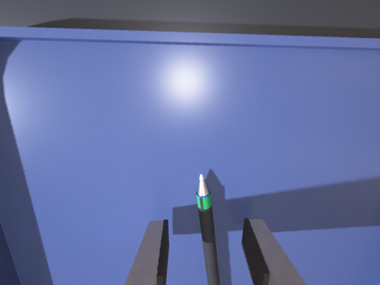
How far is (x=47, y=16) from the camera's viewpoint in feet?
0.287

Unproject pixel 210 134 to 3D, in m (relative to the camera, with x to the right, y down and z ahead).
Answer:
(0.010, -0.004, 0.103)

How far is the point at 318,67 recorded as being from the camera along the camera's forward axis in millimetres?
95

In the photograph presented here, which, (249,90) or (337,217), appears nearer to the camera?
(249,90)

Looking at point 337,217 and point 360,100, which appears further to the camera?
point 337,217

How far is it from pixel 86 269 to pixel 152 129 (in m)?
0.095

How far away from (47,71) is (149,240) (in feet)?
0.270

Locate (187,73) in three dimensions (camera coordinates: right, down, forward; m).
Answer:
(-0.001, -0.029, 0.094)

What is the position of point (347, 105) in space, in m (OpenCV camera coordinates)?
(0.071, -0.016, 0.101)

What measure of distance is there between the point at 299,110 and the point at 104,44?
8.8 centimetres

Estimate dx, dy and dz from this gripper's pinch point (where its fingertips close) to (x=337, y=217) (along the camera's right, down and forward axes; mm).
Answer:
(73, -5, 8)

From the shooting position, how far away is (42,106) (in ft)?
0.317

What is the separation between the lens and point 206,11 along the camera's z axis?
0.089 meters

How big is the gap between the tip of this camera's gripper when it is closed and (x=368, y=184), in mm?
88

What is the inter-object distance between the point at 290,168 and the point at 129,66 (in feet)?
0.292

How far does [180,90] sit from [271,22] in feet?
0.150

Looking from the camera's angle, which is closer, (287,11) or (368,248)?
(287,11)

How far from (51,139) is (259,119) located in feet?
0.312

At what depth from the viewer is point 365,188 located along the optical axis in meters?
0.116

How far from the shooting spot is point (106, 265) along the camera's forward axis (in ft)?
0.423

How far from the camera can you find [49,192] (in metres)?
0.111

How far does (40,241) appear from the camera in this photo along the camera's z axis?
0.399ft

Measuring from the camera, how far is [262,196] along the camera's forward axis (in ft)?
0.381
